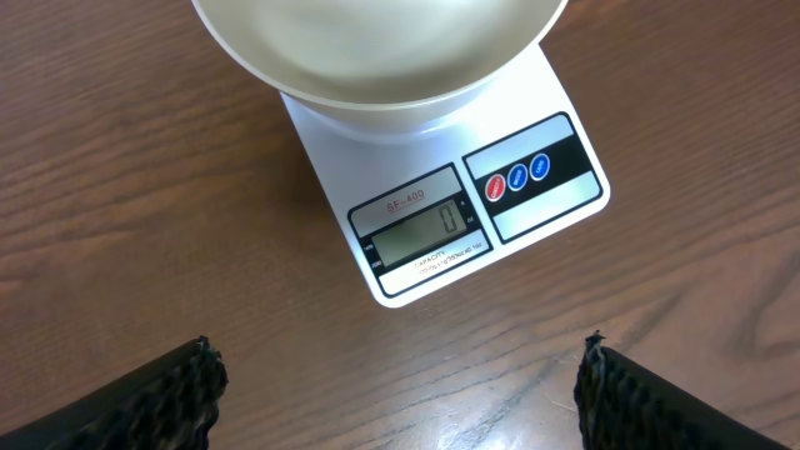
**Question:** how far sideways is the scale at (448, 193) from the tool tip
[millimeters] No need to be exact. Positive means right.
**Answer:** +26

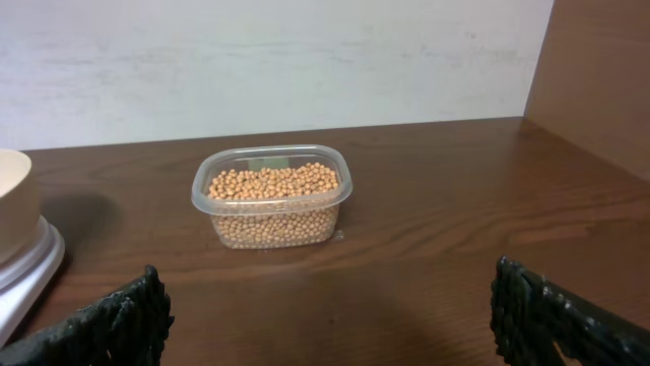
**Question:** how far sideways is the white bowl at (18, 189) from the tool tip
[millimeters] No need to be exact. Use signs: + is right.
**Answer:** -252

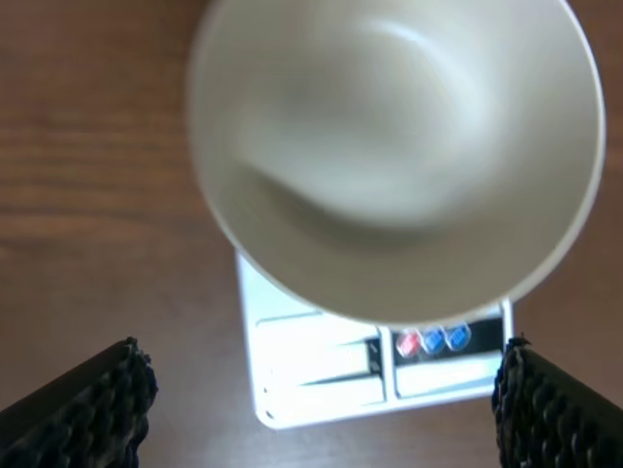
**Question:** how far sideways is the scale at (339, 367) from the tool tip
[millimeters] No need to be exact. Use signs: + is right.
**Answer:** +7

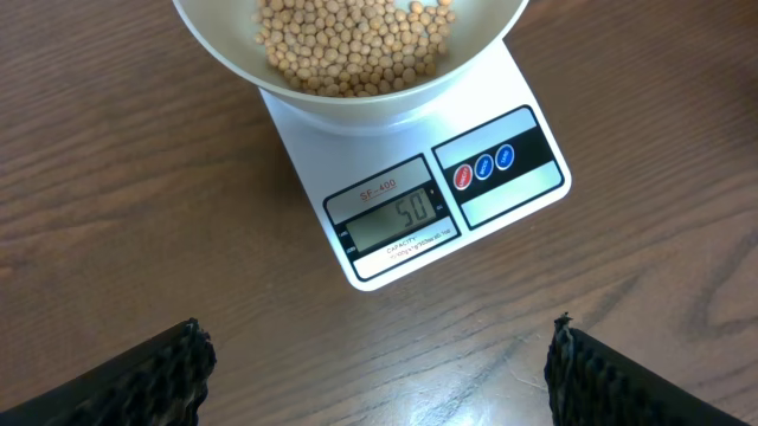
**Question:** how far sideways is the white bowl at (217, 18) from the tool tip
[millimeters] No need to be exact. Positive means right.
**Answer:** -81

